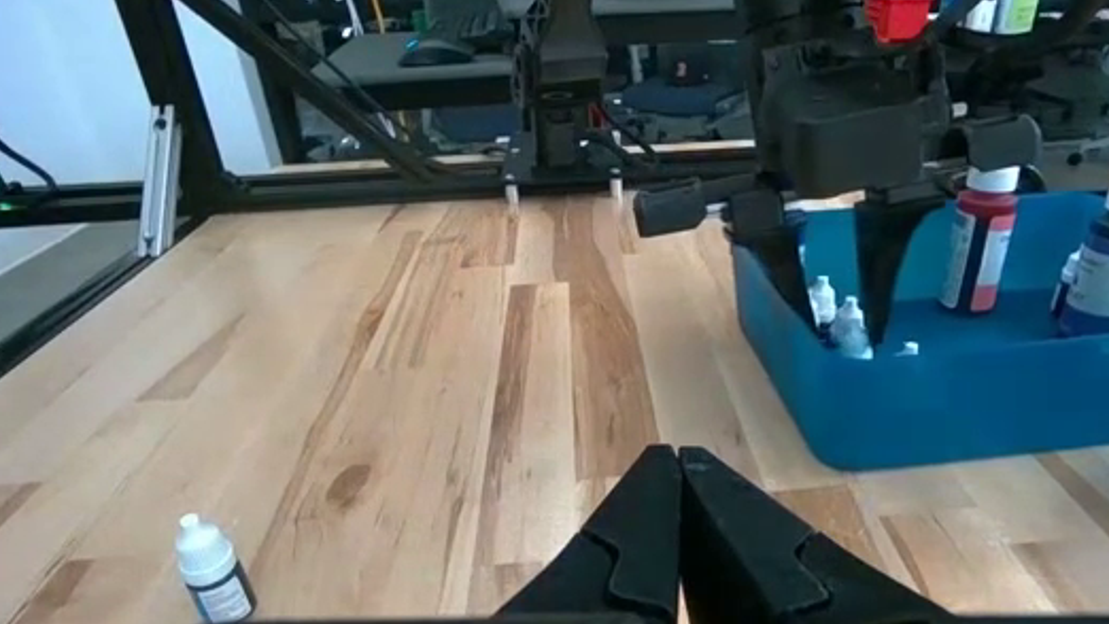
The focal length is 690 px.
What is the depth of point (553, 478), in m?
0.333
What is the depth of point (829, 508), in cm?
30.6
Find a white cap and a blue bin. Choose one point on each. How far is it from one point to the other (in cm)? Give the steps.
White cap: pixel (207, 561), depth ≈ 24.9 cm
Blue bin: pixel (1003, 391), depth ≈ 30.4 cm
Gap across the image ≈ 32.6 cm
Depth gap = 30.4 - 24.9 = 5.5 cm
Total distance = √(gap across the image² + depth gap²) = √(32.6² + 5.5²) = 33.1 cm
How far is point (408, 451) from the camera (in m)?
0.356
